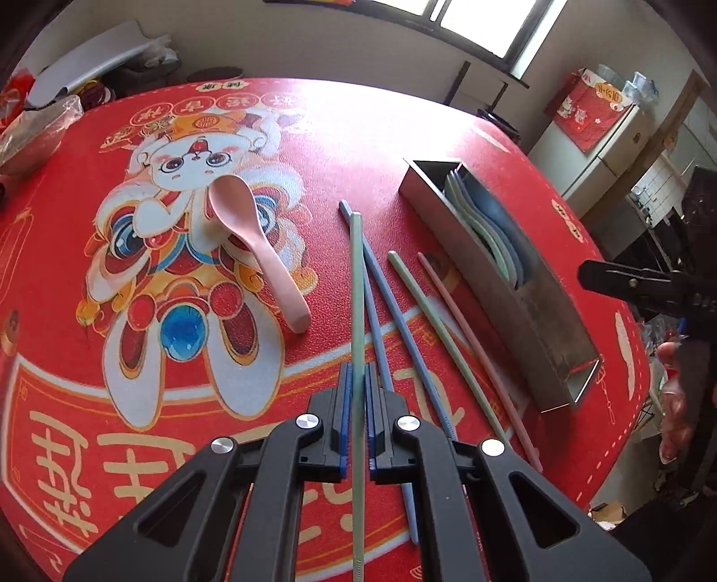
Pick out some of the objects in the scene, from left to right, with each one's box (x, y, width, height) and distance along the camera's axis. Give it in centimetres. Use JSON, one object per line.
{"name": "pink spoon", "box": [209, 175, 102, 159], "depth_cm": 19.5}
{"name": "blue chopstick", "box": [363, 261, 56, 284], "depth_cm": 17.3}
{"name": "metal cutlery box", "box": [399, 160, 201, 252], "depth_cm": 24.2}
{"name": "pink chopstick", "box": [417, 252, 126, 221], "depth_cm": 16.4}

